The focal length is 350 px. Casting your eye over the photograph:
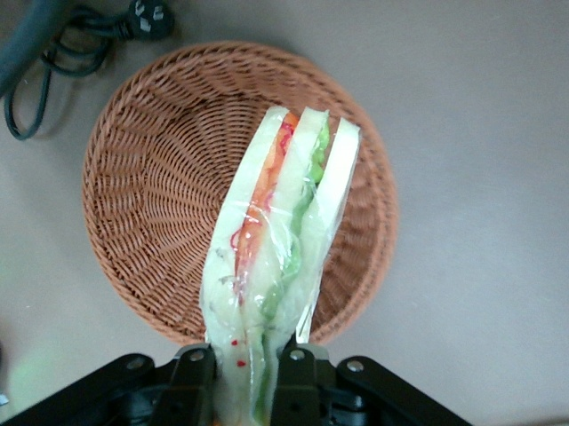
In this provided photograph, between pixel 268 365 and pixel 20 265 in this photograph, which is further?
pixel 20 265

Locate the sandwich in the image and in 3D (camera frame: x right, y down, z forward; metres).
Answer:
(284,240), at (-0.001, 0.008, 0.130)

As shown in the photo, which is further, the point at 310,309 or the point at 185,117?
the point at 185,117

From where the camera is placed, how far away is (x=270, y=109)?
0.165 meters

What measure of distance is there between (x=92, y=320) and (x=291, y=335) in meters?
0.397

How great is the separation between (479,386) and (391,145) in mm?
275

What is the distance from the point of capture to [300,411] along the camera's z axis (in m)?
0.084

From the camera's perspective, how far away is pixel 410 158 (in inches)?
12.65

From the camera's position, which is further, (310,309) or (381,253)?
(381,253)

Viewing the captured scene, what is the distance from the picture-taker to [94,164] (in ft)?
1.035

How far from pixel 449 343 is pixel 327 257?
0.523ft

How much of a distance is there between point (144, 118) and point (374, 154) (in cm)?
21.3

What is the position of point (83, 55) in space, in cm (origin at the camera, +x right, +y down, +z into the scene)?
(-20.2, -16.1, 33.9)

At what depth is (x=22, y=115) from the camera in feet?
1.232

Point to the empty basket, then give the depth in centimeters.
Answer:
(152, 204), 36.1 centimeters

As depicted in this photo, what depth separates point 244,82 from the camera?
307 mm

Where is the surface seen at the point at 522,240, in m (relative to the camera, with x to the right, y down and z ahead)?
(0.222, 0.021, 0.323)

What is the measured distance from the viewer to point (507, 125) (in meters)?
0.301

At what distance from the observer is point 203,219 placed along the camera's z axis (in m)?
0.358
